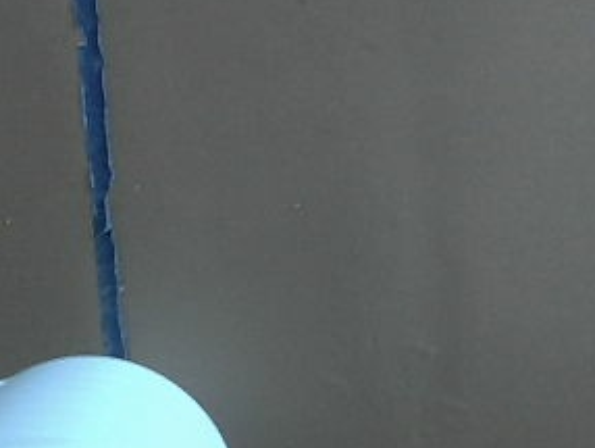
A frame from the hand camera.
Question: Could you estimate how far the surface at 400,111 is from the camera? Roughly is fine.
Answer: Its depth is about 13 in.

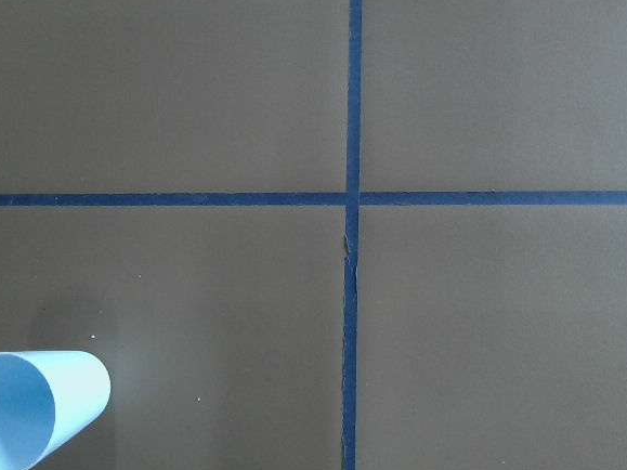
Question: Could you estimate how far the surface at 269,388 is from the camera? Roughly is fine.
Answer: Its depth is about 15 in.

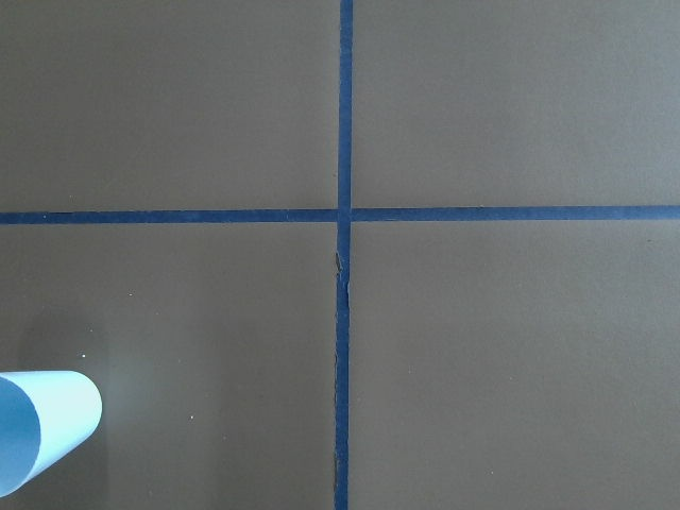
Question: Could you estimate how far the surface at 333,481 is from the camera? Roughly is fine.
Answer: Its depth is about 14 in.

